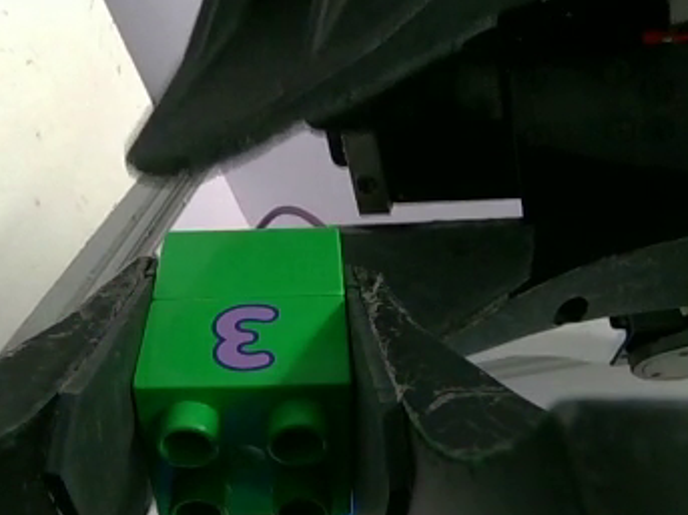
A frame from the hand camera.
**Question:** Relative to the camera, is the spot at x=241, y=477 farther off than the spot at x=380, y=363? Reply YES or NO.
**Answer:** YES

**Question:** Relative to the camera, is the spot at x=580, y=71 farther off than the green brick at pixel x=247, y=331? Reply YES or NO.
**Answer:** YES

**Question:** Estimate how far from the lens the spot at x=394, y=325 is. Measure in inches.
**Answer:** 4

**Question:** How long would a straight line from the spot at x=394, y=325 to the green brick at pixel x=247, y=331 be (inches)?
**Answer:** 1

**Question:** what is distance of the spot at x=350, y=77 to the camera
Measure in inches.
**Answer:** 5

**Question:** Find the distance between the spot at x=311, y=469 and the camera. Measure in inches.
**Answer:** 5

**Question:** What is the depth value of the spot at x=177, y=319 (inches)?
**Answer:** 5

